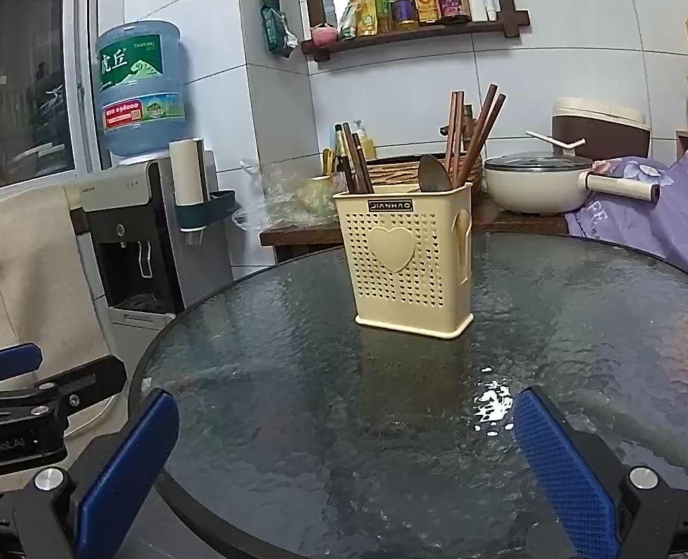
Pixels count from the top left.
<question>Is point (x=249, y=295) less than 100 cm away from where the picture was taken? Answer in JSON.</question>
<answer>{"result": true}</answer>
<question>distance from camera to point (x=298, y=140)? Answer in cm. Answer in JSON.</question>
<answer>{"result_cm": 133.5}</answer>
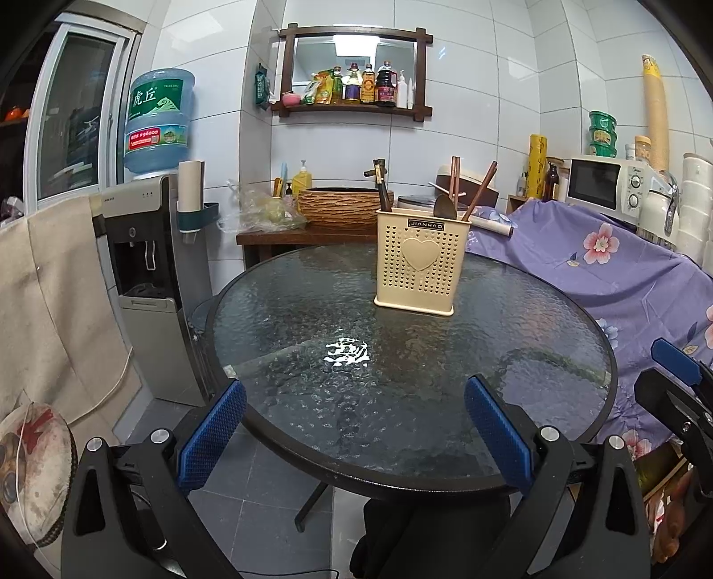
<question>Is point (x=309, y=478) less than 47 cm away from where the picture was taken? Answer in JSON.</question>
<answer>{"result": false}</answer>
<question>distance from camera to point (x=229, y=223)? Answer in cm. Answer in JSON.</question>
<answer>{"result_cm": 93.1}</answer>
